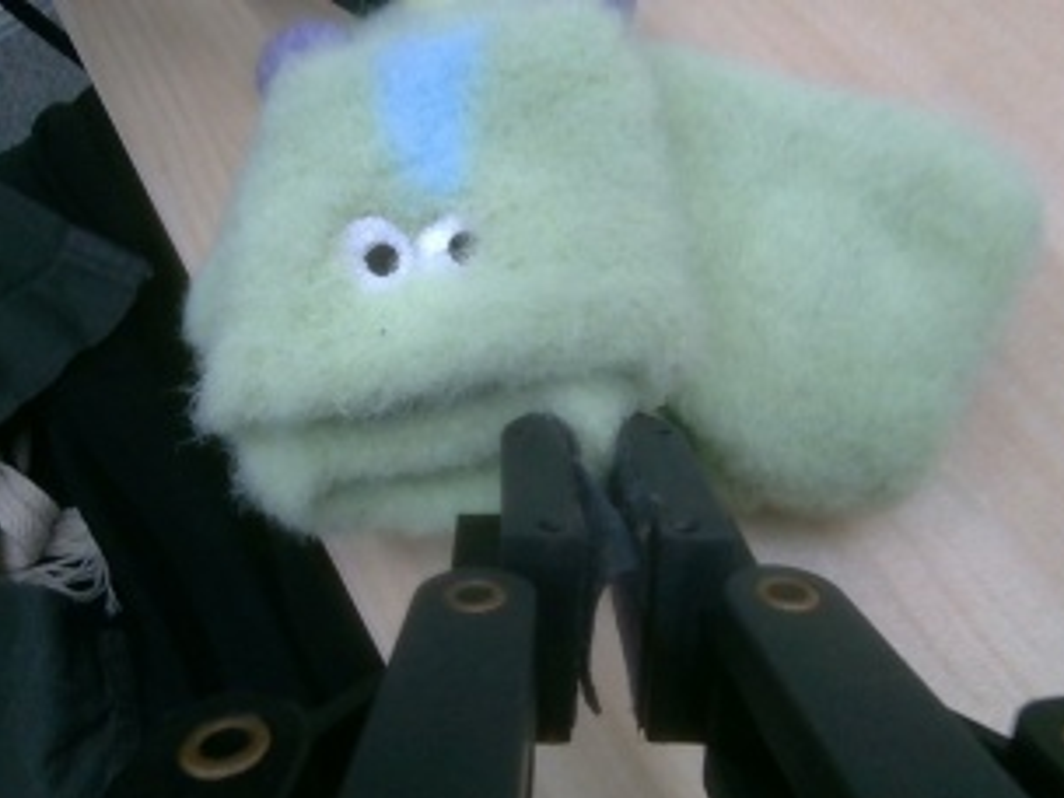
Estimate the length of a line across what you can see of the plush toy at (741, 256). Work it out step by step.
Real size ~ 13.1 cm
Opposite edges: (206, 272), (1032, 248)
Apparent size = sqrt((1032 - 206)**2 + (272 - 248)**2) = 826 px
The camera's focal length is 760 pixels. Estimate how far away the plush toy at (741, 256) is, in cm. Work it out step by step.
Depth = focal length * real size / apparent size = 760 * 13.1 / 826 = 12.1 cm
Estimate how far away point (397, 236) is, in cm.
12.2
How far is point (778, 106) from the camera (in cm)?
13.6
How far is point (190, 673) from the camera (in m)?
0.216
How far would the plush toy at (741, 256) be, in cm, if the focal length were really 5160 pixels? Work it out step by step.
Depth = focal length * real size / apparent size = 5160 * 13.1 / 826 = 81.8 cm
